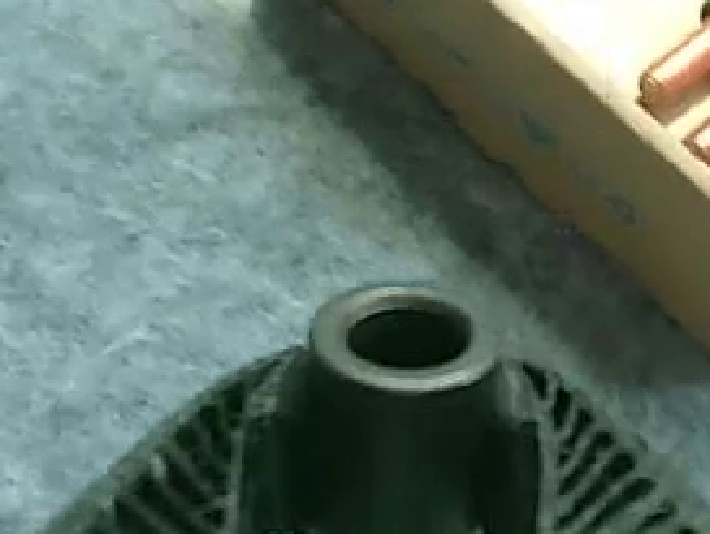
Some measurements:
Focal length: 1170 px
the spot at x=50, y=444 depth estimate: 24.0 centimetres
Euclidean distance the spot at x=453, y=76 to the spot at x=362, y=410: 15.7 centimetres
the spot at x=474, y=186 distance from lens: 26.3 centimetres
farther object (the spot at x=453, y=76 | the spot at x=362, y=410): the spot at x=453, y=76
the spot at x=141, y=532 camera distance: 9.8 centimetres
